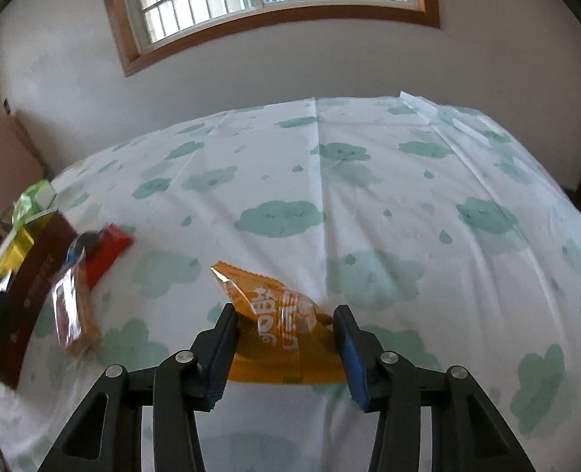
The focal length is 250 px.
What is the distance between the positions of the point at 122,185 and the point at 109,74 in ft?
4.216

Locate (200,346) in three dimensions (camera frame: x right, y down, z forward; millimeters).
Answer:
(-32, 40, 78)

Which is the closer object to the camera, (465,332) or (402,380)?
(402,380)

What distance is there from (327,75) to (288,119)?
755 mm

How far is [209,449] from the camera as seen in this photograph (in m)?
0.085

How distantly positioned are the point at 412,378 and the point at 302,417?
0.208 feet

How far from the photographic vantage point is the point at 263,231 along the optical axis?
18.8 centimetres

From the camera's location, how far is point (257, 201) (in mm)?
216

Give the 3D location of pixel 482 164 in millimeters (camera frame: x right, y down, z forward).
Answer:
(230, -89, 220)

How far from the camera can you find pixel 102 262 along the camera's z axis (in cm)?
18.1

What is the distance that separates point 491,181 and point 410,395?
257 millimetres

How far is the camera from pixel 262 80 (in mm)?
943

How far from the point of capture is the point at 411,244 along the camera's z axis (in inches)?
6.24

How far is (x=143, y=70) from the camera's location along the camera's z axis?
0.898 meters

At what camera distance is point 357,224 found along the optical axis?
18.0 centimetres

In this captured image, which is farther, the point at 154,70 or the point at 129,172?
the point at 154,70

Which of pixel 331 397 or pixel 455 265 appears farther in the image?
pixel 455 265

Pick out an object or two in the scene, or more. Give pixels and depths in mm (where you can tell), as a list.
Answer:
- window [269,0]
- cloud-print tablecloth [364,199]: 198 mm
- brown cardboard box [2,164]
- orange snack packet [285,334]: 95 mm
